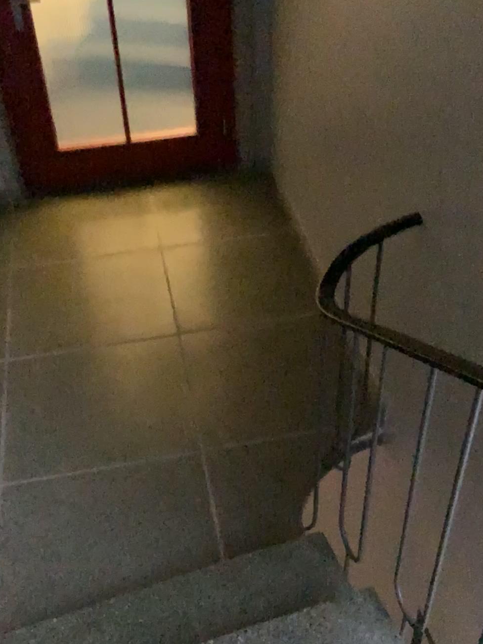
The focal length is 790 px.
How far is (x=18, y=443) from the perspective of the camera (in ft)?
9.61

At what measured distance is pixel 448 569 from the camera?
238cm

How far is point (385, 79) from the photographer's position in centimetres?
233

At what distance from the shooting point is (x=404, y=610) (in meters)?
2.84

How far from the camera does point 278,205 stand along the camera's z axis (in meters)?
4.10

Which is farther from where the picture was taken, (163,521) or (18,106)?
(18,106)

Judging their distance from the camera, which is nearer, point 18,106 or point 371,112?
point 371,112

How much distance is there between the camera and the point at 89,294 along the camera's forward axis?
11.9 feet

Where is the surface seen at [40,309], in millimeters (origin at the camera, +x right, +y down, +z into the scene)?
(-899, -55, 3539)

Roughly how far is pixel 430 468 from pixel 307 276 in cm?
126

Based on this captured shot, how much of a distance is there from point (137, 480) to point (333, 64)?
5.30 ft

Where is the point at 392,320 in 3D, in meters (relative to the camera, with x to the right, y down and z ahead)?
(0.48, 0.00, 2.53)

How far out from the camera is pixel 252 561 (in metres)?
2.36

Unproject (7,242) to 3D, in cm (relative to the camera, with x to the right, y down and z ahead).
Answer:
(-117, -40, 397)

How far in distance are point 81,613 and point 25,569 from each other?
1.07ft

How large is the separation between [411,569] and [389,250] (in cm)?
116

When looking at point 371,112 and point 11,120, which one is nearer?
point 371,112

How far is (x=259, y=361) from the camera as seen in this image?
3.23 m

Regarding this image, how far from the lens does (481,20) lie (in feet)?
5.75

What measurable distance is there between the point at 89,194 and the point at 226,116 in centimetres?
85

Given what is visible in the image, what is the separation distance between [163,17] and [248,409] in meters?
2.08
